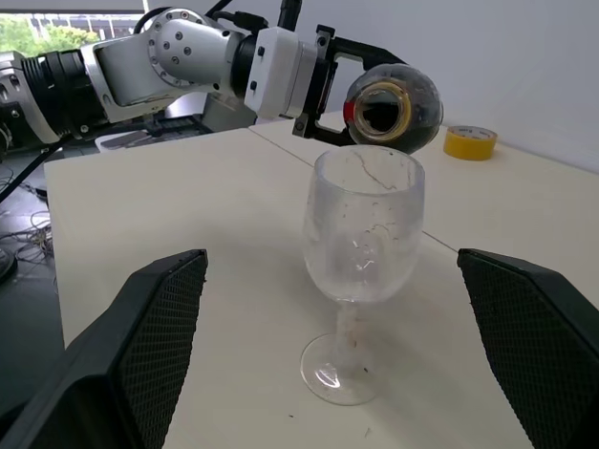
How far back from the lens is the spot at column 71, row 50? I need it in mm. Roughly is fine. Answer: The spot at column 71, row 50 sits about 282 millimeters away.
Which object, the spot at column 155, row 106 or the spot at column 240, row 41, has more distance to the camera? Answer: The spot at column 155, row 106 is the farther one.
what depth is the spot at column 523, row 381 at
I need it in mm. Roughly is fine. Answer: Roughly 76 millimeters from the viewpoint.
